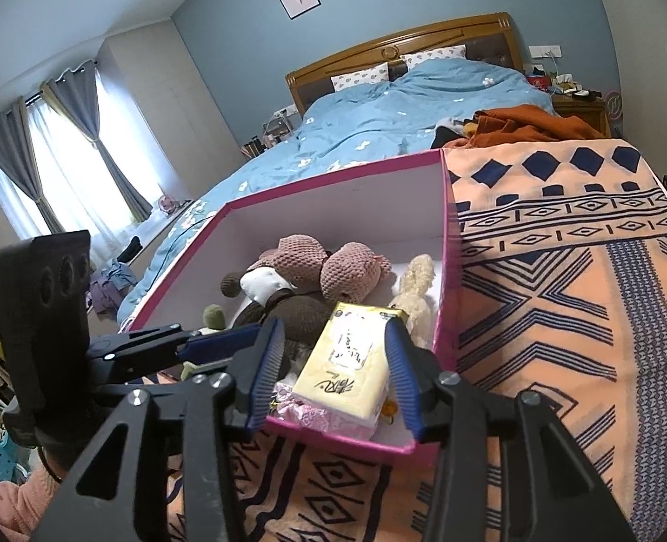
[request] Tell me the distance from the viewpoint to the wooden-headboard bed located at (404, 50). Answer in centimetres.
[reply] Estimated at 143.9 centimetres.
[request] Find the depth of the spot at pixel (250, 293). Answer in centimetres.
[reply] About 26.0 centimetres from the camera.
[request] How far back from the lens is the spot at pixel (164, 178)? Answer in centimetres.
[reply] Close to 220.9 centimetres.
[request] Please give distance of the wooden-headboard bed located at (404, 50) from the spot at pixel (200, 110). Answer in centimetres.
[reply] Estimated: 196.6 centimetres.
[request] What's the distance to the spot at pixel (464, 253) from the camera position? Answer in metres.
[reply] 0.271 metres.
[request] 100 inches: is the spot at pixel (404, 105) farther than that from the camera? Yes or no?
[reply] No
